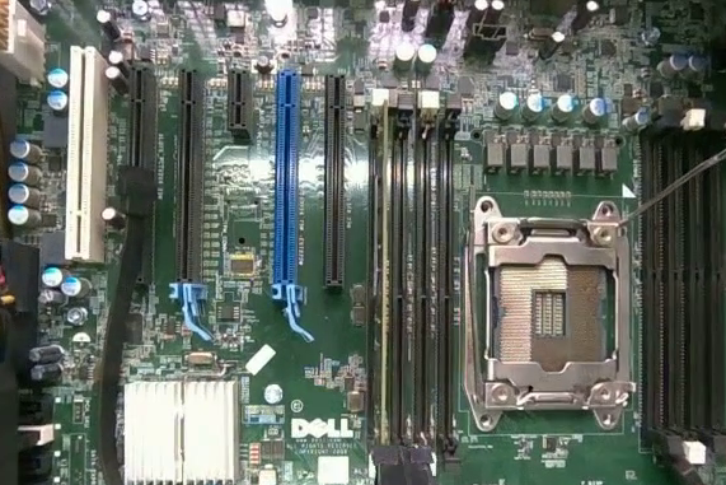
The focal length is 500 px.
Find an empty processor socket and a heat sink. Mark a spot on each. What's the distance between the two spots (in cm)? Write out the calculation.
Empty processor socket: pixel (549, 309), depth ≈ 22.3 cm
Heat sink: pixel (182, 432), depth ≈ 20.6 cm
Gap in the image plane ≈ 16.6 cm
Depth gap = 22.3 - 20.6 = 1.7 cm
Total distance = sqrt(gap in the image plane^2 + depth gap^2) = sqrt(16.6^2 + 1.7^2) = 16.7 cm
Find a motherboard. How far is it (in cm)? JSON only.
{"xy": [347, 381], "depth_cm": 21.7}
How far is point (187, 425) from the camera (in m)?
0.206
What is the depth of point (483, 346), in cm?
22.0
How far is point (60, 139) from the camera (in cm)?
20.6
